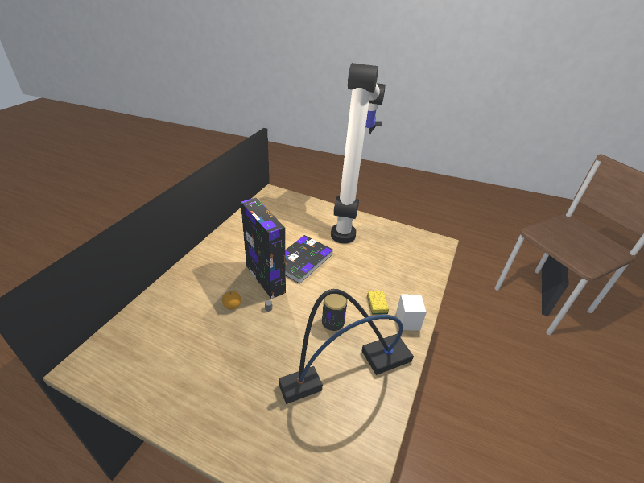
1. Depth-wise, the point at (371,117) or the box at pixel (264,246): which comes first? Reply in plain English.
Looks like the box at pixel (264,246).
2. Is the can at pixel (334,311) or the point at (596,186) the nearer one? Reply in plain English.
The can at pixel (334,311) is the nearer one.
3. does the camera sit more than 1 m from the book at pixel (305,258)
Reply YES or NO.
YES
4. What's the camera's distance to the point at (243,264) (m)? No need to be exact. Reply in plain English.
Roughly 1.4 m.
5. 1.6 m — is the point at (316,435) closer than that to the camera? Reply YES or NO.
YES
